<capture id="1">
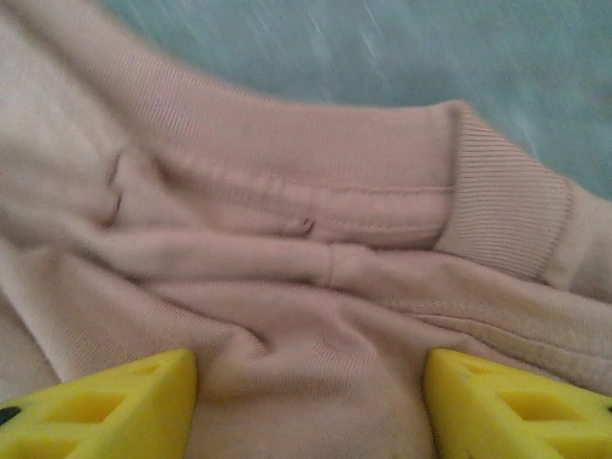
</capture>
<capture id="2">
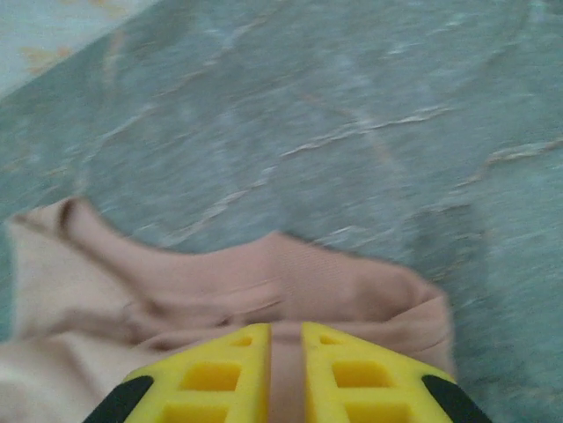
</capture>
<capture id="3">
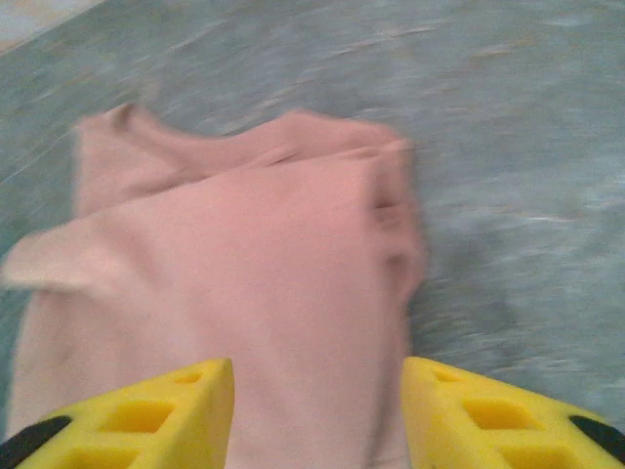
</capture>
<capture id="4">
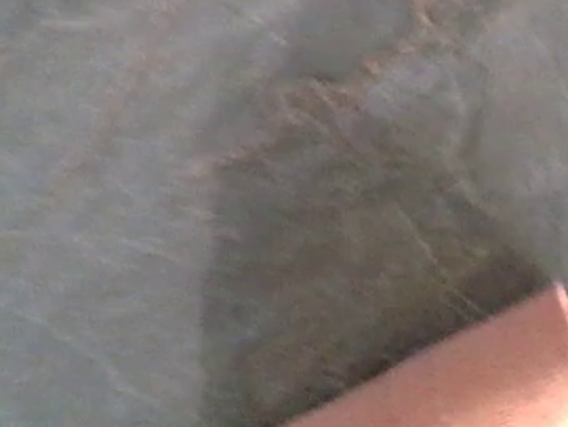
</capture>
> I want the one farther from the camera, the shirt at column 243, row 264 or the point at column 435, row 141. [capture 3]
The shirt at column 243, row 264 sits farther back.
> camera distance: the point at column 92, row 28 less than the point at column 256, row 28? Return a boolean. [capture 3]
False
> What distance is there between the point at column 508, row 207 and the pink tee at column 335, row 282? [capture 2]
approx 2.6 in
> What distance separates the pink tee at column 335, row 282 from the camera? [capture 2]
5.3 in, roughly.
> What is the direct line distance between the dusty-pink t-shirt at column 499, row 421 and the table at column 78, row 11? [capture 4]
approx 3.1 in
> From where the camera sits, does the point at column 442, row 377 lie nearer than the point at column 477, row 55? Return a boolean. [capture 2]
True
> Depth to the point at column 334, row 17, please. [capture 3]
Depth: 8.5 in.
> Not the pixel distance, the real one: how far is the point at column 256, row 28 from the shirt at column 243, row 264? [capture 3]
Best guess: 5.7 in.
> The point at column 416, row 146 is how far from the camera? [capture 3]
Close to 7.7 in.
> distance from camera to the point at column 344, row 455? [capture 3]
It's about 7.5 in away.
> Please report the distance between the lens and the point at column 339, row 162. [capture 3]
8.1 in from the camera.
